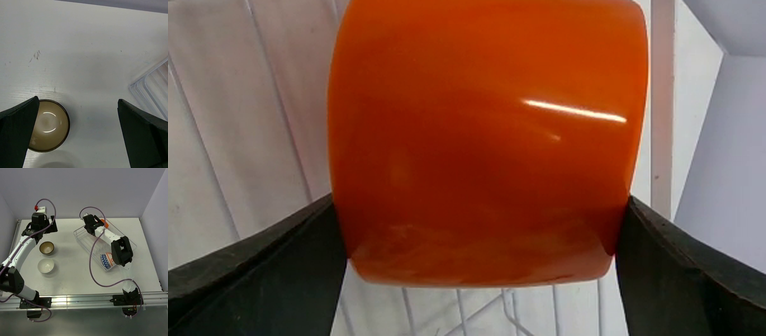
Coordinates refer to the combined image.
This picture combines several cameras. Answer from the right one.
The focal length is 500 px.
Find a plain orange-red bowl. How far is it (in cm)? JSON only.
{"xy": [489, 114], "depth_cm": 11.9}
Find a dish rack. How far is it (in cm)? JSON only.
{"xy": [660, 32], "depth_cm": 19.3}
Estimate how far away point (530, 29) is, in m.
0.12
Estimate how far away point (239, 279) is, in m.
0.09
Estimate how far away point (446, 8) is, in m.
0.12
